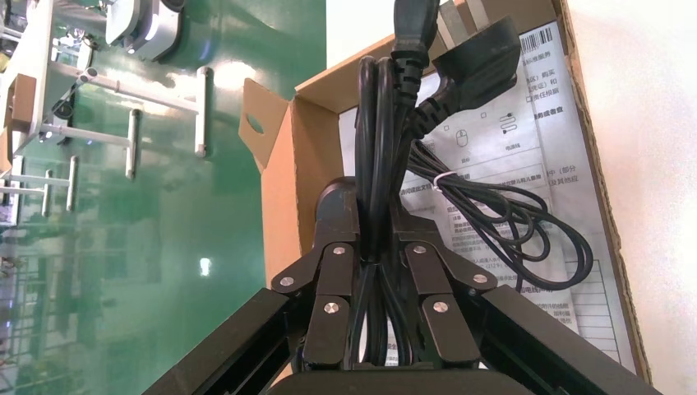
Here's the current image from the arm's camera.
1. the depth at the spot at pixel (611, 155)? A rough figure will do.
The spot at pixel (611, 155) sits about 0.19 m away.
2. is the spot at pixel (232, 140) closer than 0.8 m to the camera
No.
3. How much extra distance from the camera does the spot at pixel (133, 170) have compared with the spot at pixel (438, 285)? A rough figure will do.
Approximately 2.29 m.
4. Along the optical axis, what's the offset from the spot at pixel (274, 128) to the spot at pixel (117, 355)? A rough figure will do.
I'd say 1.89 m.
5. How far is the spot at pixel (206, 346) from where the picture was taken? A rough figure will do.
That's 0.09 m.
